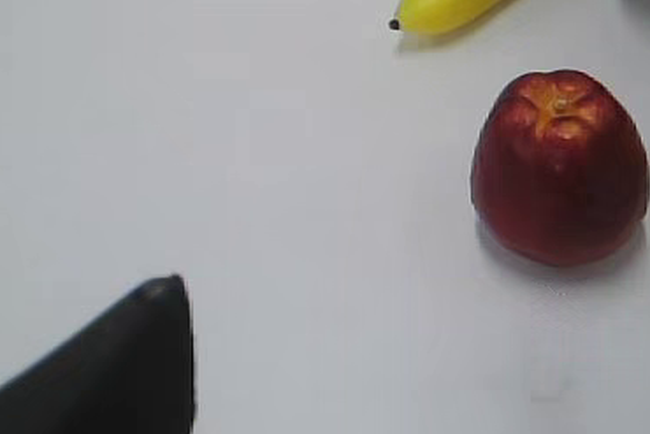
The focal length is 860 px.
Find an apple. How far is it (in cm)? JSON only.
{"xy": [559, 166], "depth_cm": 30.8}
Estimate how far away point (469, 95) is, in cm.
43.5
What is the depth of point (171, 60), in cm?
44.2
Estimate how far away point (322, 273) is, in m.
0.371
